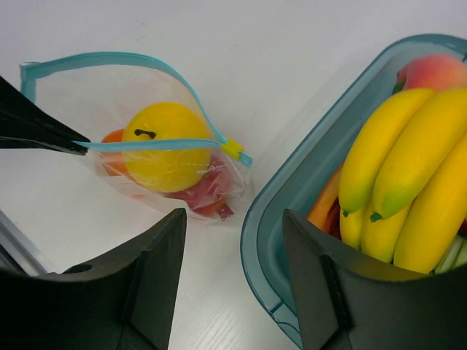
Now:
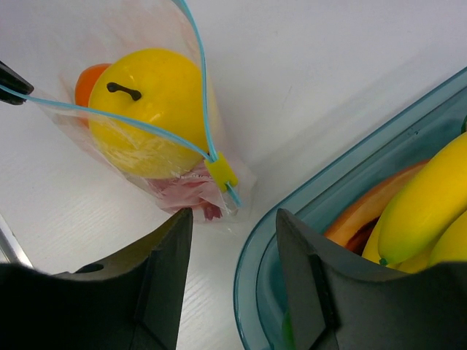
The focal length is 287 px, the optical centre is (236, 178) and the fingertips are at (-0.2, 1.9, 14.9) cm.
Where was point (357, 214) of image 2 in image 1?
[328, 191]
